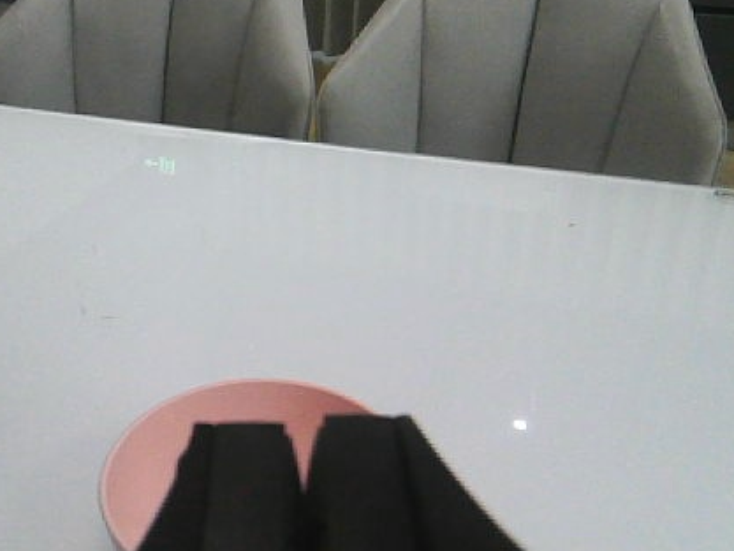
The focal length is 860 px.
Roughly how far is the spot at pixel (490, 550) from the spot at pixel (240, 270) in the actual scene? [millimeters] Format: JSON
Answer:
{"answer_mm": 592}
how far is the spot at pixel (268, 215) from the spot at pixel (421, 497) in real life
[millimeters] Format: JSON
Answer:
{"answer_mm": 675}
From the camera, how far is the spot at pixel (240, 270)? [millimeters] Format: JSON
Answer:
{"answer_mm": 664}
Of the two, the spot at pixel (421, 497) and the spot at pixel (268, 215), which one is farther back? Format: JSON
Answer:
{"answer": "spot at pixel (268, 215)"}
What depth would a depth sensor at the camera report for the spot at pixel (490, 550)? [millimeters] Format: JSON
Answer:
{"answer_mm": 83}
